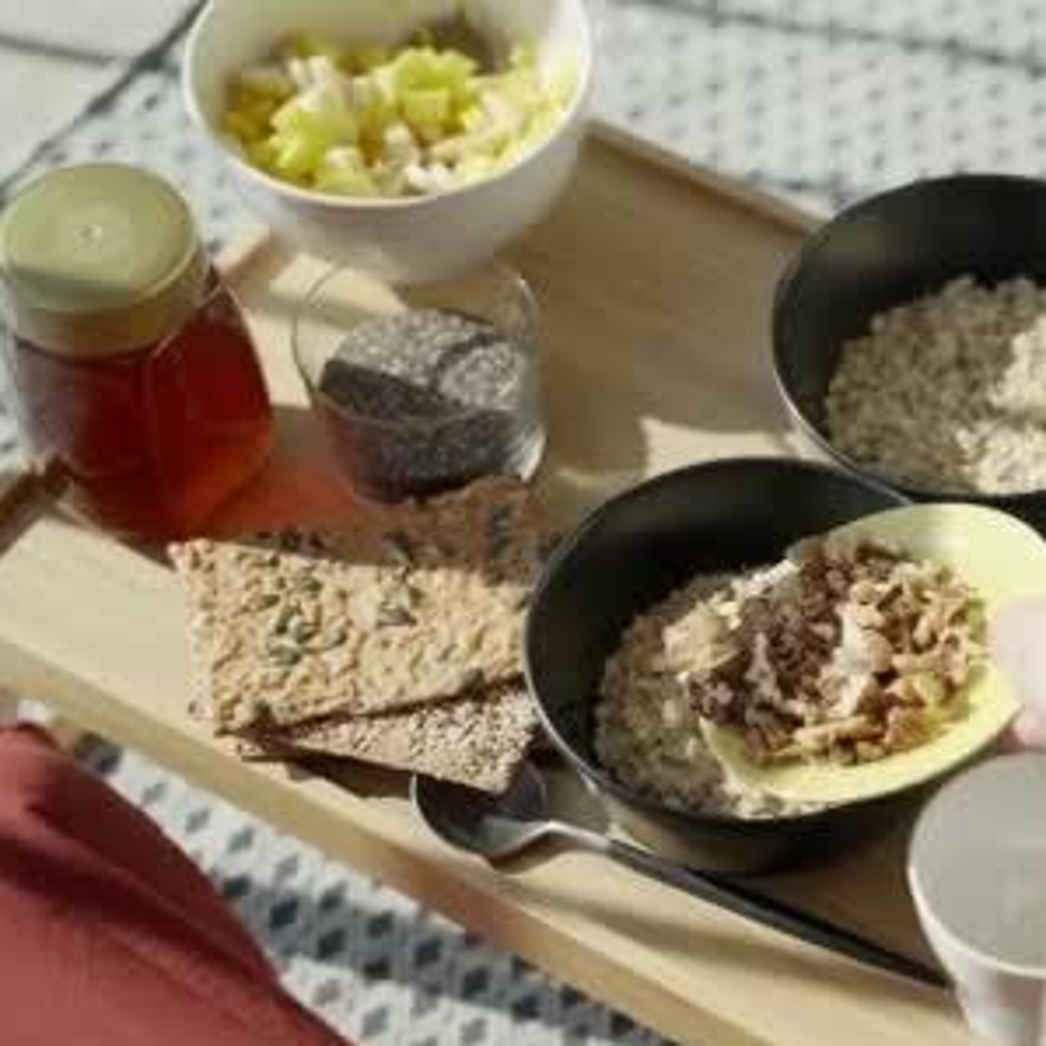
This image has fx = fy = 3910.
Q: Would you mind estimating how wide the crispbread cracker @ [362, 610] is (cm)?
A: 6.5 cm
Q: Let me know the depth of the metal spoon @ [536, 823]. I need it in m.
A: 1.271 m
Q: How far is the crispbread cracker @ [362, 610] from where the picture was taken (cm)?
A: 132.5 cm
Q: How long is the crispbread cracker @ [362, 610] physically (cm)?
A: 11.9 cm
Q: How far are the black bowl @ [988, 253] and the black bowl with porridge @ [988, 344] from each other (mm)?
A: 41 mm
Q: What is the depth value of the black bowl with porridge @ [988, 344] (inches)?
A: 54.5 in
